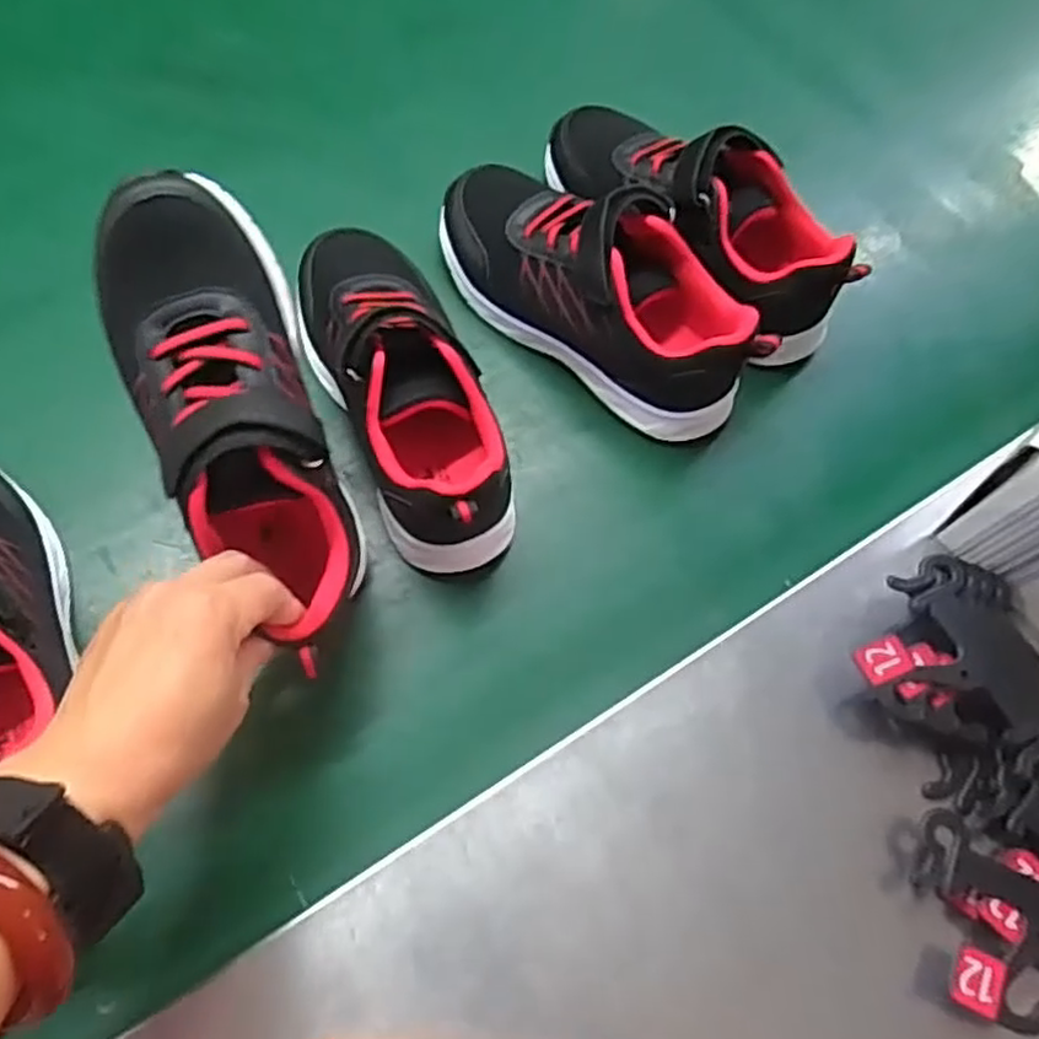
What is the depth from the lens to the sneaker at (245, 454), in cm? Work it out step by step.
Edge pixels: (147, 174), (315, 676)
Actual size parallel to the image plane ≈ 24.0 cm
Size in the image = √((315 − 147)² + (676 − 174)²) = 529 px
Focal length ≈ 830 px
Depth = focal length × actual size ÷ size in the image = 830 × 24.0 ÷ 529 = 37.7 cm
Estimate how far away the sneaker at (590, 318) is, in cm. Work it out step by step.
Edge pixels: (449, 186), (735, 393)
Actual size parallel to the image plane ≈ 21.3 cm
Size in the image = √((735 − 449)² + (393 − 186)²) = 353 px
Depth = focal length × actual size ÷ size in the image = 830 × 21.3 ÷ 353 = 50.1 cm
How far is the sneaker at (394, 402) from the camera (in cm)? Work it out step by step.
Edge pixels: (333, 229), (486, 568)
Actual size parallel to the image plane ≈ 20.8 cm
Size in the image = √((486 − 333)² + (568 − 229)²) = 372 px
Depth = focal length × actual size ÷ size in the image = 830 × 20.8 ÷ 372 = 46.4 cm
